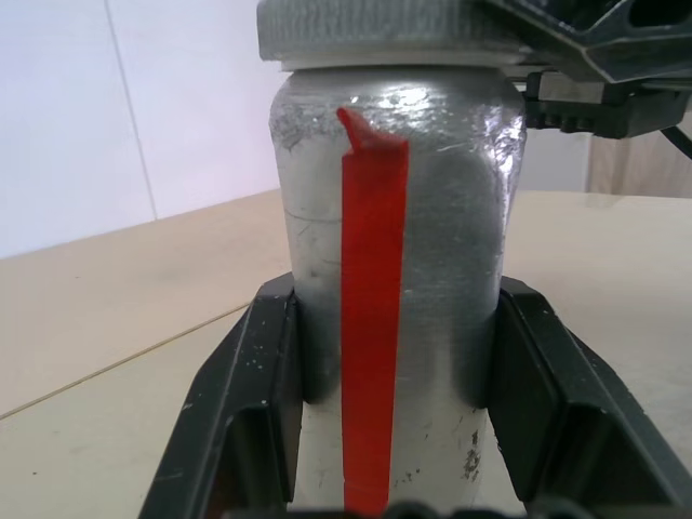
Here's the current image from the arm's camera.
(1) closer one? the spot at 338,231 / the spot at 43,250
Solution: spot at 338,231
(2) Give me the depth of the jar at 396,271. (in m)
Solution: 0.066
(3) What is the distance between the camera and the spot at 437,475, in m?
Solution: 0.085
